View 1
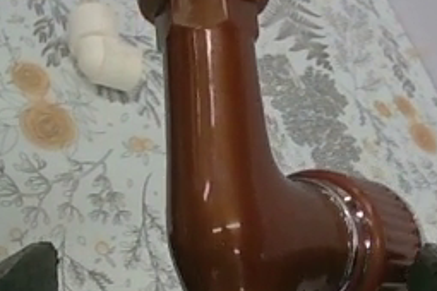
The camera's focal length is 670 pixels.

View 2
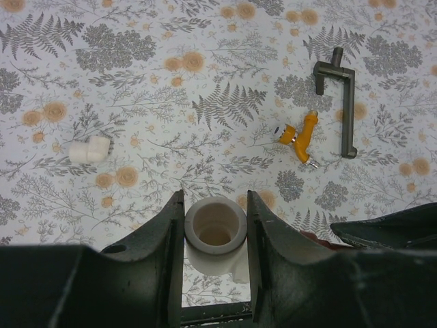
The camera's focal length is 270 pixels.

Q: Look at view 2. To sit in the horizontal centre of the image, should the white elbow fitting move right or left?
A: right
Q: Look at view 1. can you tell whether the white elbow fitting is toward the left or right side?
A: left
